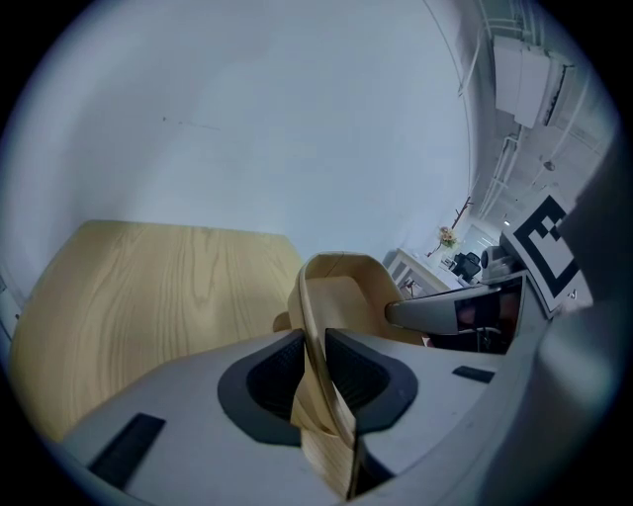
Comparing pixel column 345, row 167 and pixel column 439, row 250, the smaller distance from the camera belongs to pixel column 345, row 167.
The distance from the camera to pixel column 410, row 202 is 83 centimetres.
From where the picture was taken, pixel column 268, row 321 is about 22 centimetres away.
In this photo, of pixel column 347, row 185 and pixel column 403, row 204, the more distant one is pixel column 403, row 204.
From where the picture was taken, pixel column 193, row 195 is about 28 centimetres away.
